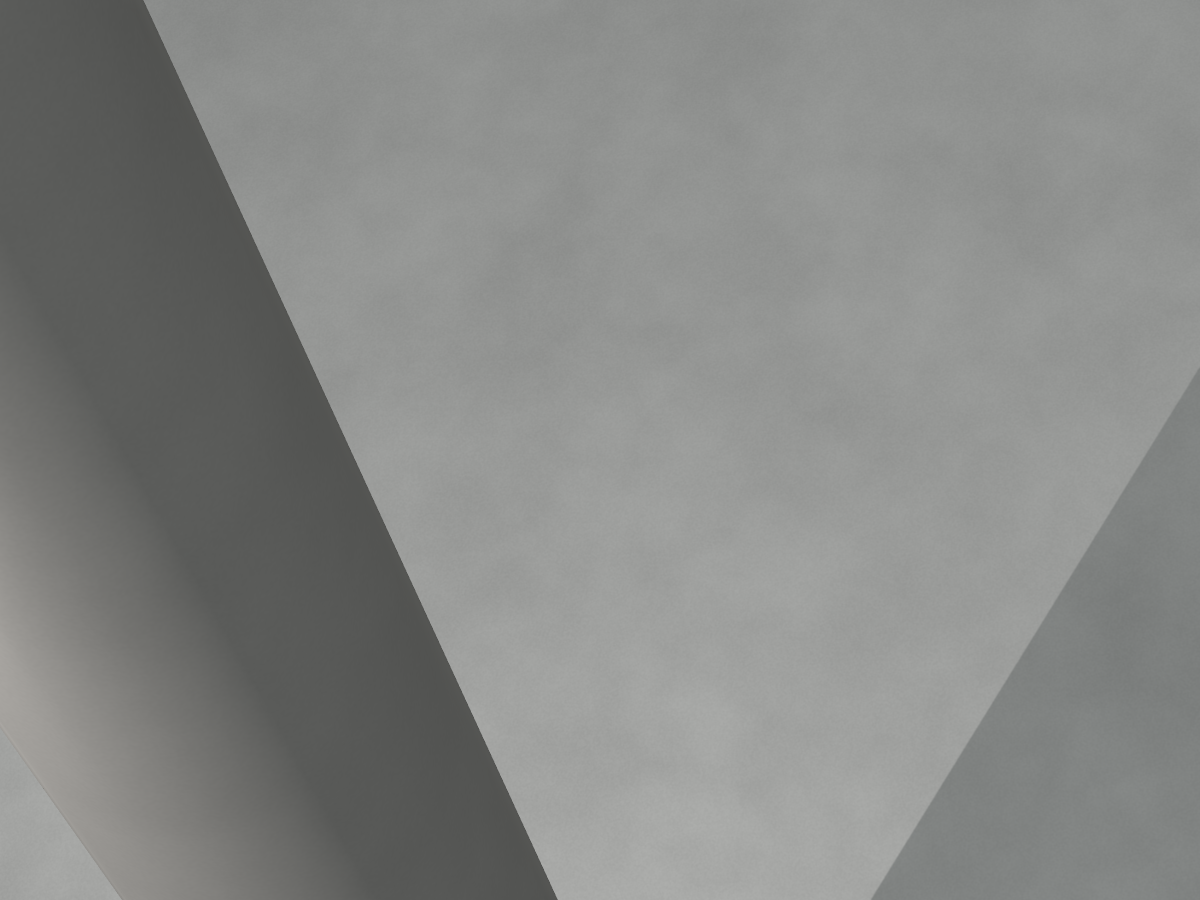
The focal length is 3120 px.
**What distance separates the spot at column 942, row 414 from the camera (inches)?**
36.6 inches

**Please report the distance between the lens and the spot at column 992, row 839. Report lengths in inches.**
34.1 inches

**Tell me the distance from the viewpoint to the spot at column 118, row 757. Report lengths in inches.**
17.7 inches

**Estimate depth: the spot at column 106, row 896. Report lengths in inches.**
36.4 inches

**Which of these is closer to the viewer: the spot at column 388, row 247 or the spot at column 319, row 590?**
the spot at column 319, row 590

**What's the depth of the spot at column 553, row 38 in this frame (inches)?**
40.4 inches

**Distance of the spot at column 553, row 38 relative to the spot at column 319, row 590 (inches)?**
23.6 inches

